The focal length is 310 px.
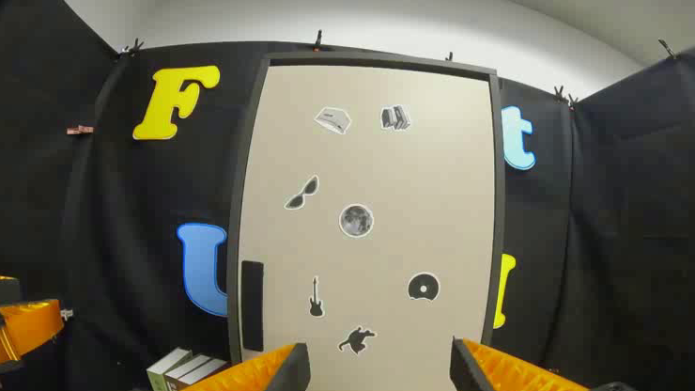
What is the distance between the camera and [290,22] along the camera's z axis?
1.106m

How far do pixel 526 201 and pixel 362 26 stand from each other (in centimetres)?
109.8

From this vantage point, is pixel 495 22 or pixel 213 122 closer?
pixel 213 122

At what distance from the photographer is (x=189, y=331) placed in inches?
30.77

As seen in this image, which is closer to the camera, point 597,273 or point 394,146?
point 394,146

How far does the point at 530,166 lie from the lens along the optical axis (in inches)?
36.65

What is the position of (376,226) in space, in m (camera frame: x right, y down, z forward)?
(0.038, 0.046, 0.393)

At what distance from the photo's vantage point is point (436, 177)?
0.396 meters

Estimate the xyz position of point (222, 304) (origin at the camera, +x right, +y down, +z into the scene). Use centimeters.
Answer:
(-38.4, 36.1, 79.6)

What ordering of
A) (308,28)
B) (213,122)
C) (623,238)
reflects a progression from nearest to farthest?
1. (623,238)
2. (213,122)
3. (308,28)

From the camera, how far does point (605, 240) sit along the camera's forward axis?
658 mm

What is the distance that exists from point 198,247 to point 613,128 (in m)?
1.353

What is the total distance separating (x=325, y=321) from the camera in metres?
0.376

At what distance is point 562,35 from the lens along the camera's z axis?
4.273 feet

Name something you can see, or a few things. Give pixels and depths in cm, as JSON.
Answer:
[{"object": "cabinet door", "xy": [363, 258], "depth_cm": 38.7}]

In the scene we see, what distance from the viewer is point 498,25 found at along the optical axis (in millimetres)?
1307

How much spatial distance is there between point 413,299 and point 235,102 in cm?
87.9

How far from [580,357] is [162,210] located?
1.438 m
